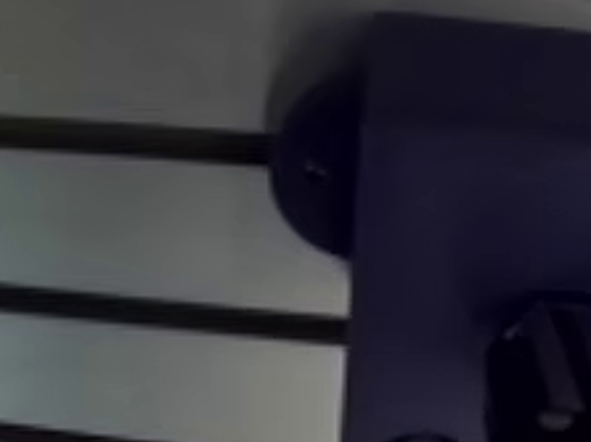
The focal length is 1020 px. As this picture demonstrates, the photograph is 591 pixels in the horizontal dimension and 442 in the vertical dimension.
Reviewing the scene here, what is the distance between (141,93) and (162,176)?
0.072 ft

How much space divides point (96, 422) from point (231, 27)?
126mm

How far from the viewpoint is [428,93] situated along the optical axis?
17.8 centimetres

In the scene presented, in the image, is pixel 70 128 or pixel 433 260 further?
pixel 70 128

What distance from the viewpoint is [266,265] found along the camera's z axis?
25.9 centimetres

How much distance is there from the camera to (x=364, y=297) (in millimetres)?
178

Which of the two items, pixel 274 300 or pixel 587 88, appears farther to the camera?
pixel 274 300

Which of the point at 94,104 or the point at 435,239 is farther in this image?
the point at 94,104

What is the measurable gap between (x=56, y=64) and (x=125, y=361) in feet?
0.284

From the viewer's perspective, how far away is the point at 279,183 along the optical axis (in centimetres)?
23.5

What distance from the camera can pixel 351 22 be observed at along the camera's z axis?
22.7 cm

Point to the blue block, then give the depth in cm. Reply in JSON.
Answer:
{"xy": [547, 168], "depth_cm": 16.3}

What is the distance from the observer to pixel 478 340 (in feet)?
0.586

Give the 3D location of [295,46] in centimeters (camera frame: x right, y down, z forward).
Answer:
(0.0, -4.0, 23.1)

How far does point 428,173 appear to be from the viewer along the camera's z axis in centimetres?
16.6

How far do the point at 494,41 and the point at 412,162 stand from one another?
5.6 centimetres

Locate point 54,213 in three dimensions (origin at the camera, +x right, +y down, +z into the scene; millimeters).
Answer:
(-62, -2, 258)

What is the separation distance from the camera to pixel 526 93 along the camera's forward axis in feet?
0.593
